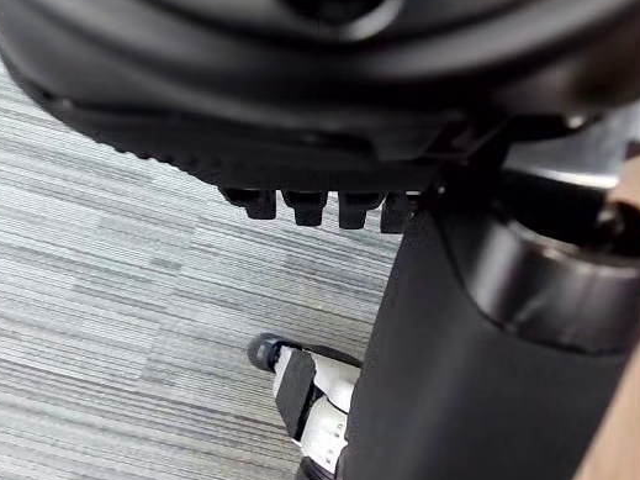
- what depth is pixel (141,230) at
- 602 millimeters
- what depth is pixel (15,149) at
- 614 millimeters
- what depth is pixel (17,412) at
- 533 millimeters
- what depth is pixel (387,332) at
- 75 millimeters
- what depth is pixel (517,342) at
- 46 millimeters
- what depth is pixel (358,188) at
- 74 millimeters
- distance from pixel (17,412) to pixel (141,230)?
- 307 millimeters
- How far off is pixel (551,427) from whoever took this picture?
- 48 millimeters
